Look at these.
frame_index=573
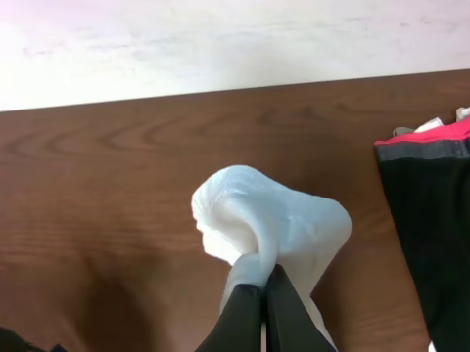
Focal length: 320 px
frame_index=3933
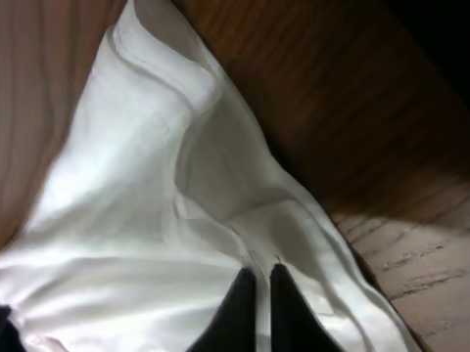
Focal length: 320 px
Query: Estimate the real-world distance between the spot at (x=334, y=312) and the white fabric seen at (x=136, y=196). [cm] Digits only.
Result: 10
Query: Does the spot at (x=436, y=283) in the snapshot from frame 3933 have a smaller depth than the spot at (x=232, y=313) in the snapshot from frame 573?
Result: No
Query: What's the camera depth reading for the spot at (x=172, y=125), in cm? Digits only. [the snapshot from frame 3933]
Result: 13
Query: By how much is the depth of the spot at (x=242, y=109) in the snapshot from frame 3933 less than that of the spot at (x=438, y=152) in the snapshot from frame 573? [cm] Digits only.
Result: 44
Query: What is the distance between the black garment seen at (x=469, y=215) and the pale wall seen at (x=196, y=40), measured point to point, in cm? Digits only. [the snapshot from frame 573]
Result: 56
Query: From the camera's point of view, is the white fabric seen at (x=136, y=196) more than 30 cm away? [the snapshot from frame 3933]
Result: No
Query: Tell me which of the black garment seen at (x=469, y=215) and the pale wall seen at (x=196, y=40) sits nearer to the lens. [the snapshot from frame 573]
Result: black garment
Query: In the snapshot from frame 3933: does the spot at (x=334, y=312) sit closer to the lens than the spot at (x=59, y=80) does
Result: Yes
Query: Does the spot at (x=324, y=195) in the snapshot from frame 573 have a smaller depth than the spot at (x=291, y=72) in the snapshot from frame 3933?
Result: No
